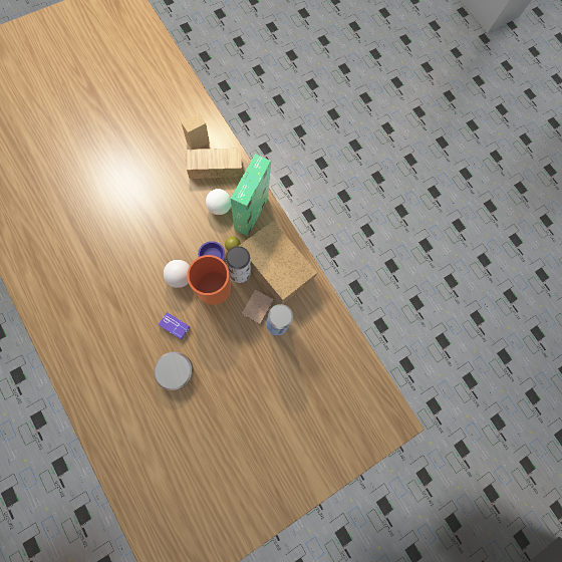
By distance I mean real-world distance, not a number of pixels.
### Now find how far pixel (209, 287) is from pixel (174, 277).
About 4 inches

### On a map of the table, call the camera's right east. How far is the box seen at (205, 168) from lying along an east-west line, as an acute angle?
About 4°

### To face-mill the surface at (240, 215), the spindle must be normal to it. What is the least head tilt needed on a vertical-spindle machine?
About 90°

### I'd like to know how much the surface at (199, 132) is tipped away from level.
About 89°

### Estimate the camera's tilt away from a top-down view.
About 14°

